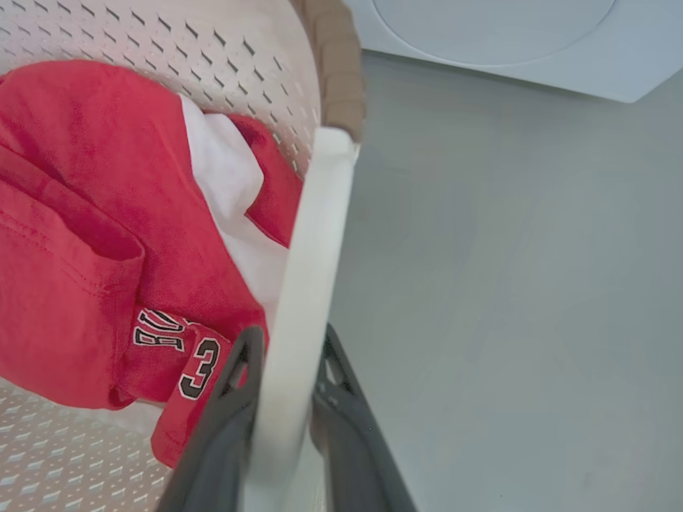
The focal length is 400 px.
the spot at (383, 349) depth estimate ... 22 cm
larger camera distance the spot at (12, 334) or the spot at (562, 440) ... the spot at (562, 440)
the spot at (536, 320) z distance from camera ... 22 cm
the spot at (63, 471)/the spot at (576, 466) farther from lens ... the spot at (576, 466)
depth to the spot at (386, 114) ... 23 cm
